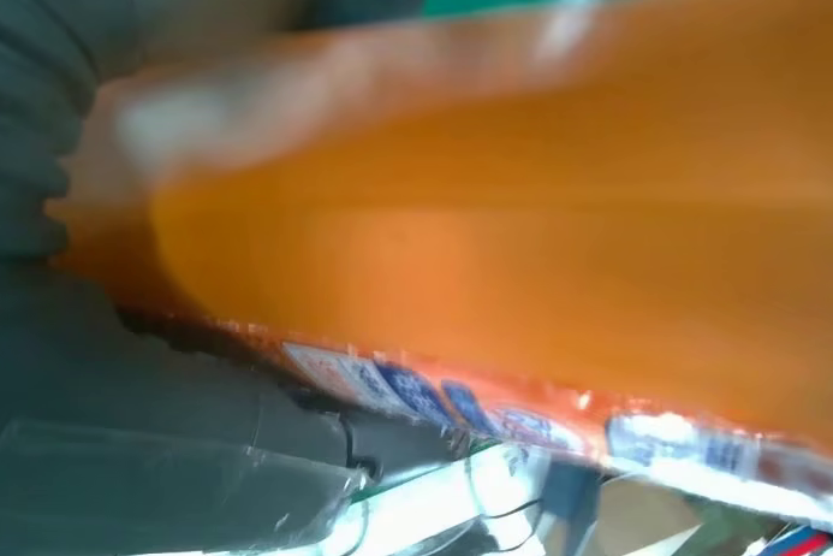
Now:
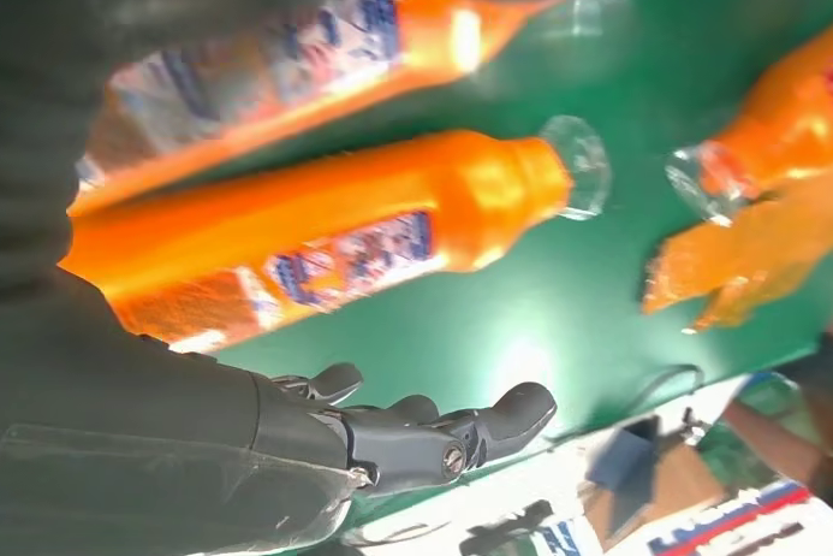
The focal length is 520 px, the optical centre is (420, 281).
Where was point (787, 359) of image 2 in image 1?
hidden
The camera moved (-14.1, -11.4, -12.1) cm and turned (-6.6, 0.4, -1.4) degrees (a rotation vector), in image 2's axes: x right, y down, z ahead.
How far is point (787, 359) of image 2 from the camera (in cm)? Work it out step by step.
Same point in image 1: hidden, so can't triangulate
Estimated depth ≈ 84.1 cm
